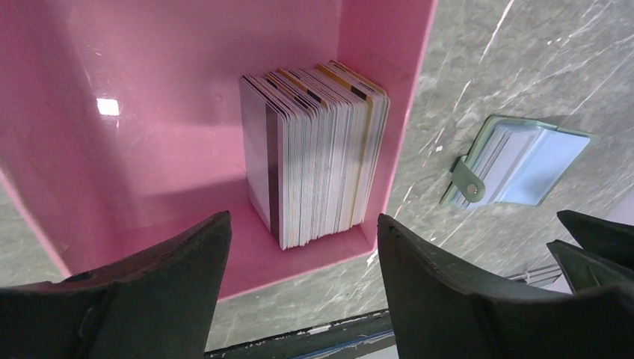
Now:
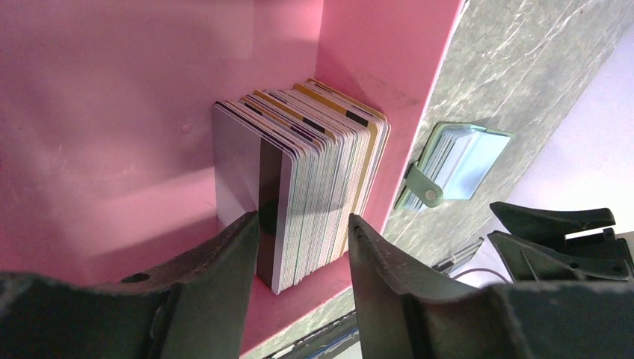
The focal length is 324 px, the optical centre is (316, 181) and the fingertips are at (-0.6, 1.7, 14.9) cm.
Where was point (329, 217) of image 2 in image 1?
[331, 184]
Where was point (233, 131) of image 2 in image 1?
[250, 100]
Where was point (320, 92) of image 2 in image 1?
[335, 71]
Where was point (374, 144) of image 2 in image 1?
[373, 116]
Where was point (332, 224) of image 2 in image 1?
[335, 191]
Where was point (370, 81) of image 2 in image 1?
[375, 59]
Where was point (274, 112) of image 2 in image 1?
[286, 85]
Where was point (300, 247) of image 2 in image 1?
[303, 210]
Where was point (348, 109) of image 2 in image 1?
[352, 85]
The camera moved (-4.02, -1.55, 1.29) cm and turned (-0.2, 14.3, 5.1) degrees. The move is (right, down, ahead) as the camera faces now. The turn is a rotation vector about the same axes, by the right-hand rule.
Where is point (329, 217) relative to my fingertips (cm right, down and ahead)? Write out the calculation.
Match in image 1: (331, 184)
Lens distortion: small
With the camera's turn undone = (331, 184) rotated by (0.2, -14.3, -5.1) degrees = (249, 185)
Shift in x = 249 - 329 = -80 px
Pixels from centre = 249 - 316 = -67 px
Depth = (focal length * move right - pixels from centre * move ahead) / shift = (324 * (-4.02) - (-67) * 1.29) / (-80) = (-1302.48 - (-86.43)) / (-80) = -1216.05 / (-80) = 15.2 cm
Right of the camera = (x - centre x) * depth / focal length = (329 - 316) * 15.2 / 324 = 0.6 cm
Down from the camera = (y - centre y) * depth / focal length = (217 - 181) * 15.2 / 324 = 1.7 cm
Offset = (right, down, depth) - fingertips = (0.6, 1.7, 15.2) - (-0.6, 1.7, 14.9) = (1.2, 0.0, 0.3) cm
Between the fingers? yes
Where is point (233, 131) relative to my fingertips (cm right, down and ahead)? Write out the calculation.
Match in image 1: (250, 100)
Lens distortion: small
With the camera's turn undone = (250, 100) rotated by (0.2, -14.3, -5.1) degrees = (151, 102)
Shift in x = 151 - 233 = -82 px
Pixels from centre = 151 - 316 = -165 px
Depth = (focal length * move right - pixels from centre * move ahead) / shift = (324 * (-4.02) - (-165) * 1.29) / (-82) = (-1302.48 - (-212.85)) / (-82) = -1089.63 / (-82) = 13.3 cm
Right of the camera = (x - centre x) * depth / focal length = (233 - 316) * 13.3 / 324 = -3.4 cm
Down from the camera = (y - centre y) * depth / focal length = (131 - 181) * 13.3 / 324 = -2.1 cm
Offset = (right, down, depth) - fingertips = (-3.4, -2.1, 13.3) - (-0.6, 1.7, 14.9) = (-2.8, -3.8, -1.6) cm
Between the fingers? no
